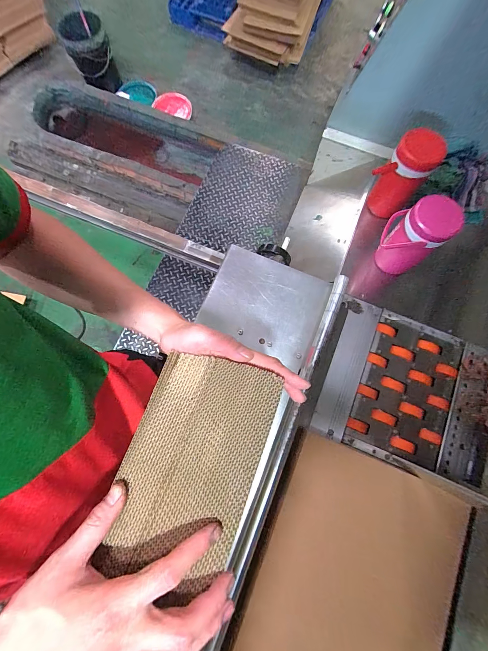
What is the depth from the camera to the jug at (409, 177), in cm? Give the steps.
Edges: (438, 133), (370, 213)
Actual size parallel to the image plane ≈ 31.1 cm
Size in pixels = √((438 − 370)² + (213 − 133)²) = 105 px
Focal length ≈ 290 px
Distance = focal length × actual size / size in pixels = 290 × 31.1 / 105 = 85.9 cm
